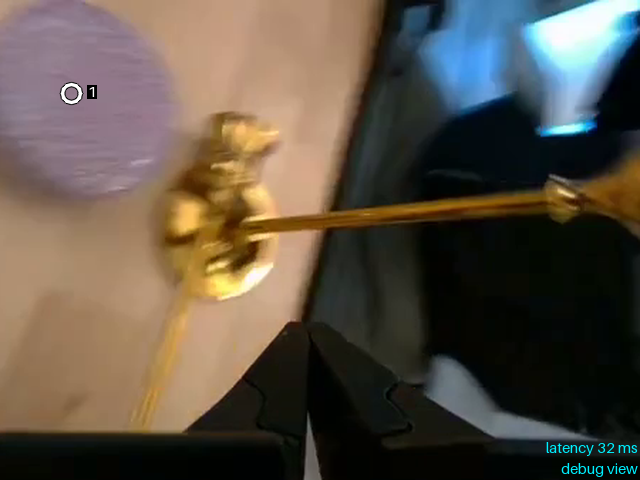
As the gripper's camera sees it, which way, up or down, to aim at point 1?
up
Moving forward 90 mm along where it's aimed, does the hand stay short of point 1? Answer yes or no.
no
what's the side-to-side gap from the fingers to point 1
71 mm left
